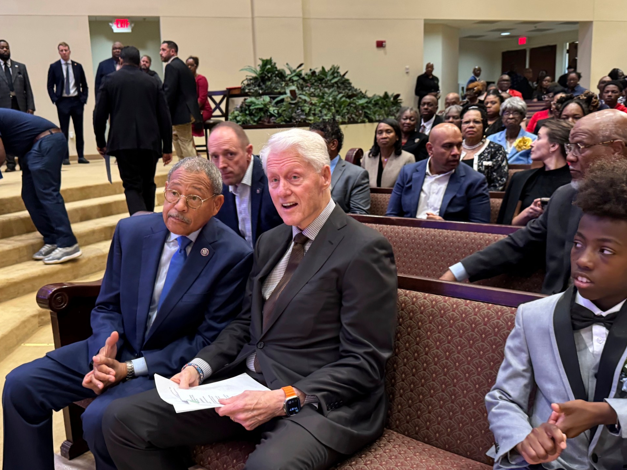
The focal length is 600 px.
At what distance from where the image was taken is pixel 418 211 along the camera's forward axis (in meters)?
3.76

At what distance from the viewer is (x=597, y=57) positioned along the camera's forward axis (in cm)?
1551

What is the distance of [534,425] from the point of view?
1544mm

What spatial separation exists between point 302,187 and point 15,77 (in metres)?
7.17

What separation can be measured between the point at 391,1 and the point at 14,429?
13.5m

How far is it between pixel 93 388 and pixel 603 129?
2.09 m

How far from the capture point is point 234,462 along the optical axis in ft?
5.97

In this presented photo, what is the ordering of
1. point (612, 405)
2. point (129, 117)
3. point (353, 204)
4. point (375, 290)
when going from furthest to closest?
point (129, 117) > point (353, 204) > point (375, 290) > point (612, 405)

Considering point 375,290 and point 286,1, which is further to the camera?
point 286,1

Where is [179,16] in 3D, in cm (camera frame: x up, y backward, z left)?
(425, -1154, 261)

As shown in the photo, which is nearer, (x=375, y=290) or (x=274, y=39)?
(x=375, y=290)

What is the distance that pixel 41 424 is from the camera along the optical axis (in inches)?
82.7

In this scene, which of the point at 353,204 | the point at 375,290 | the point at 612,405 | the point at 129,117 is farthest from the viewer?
the point at 129,117

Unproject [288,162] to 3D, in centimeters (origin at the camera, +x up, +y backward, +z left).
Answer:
(24, -193, 8)

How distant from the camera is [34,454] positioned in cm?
208

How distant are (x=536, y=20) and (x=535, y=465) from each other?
51.7 ft

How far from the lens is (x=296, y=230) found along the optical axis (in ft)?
6.60

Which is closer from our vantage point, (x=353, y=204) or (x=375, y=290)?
(x=375, y=290)

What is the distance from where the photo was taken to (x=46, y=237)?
16.0 ft

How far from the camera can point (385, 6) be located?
45.0ft

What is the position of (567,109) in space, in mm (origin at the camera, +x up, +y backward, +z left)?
(1034, -4939, -2084)

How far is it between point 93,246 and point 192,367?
3.71 metres

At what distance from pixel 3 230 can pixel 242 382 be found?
394 centimetres
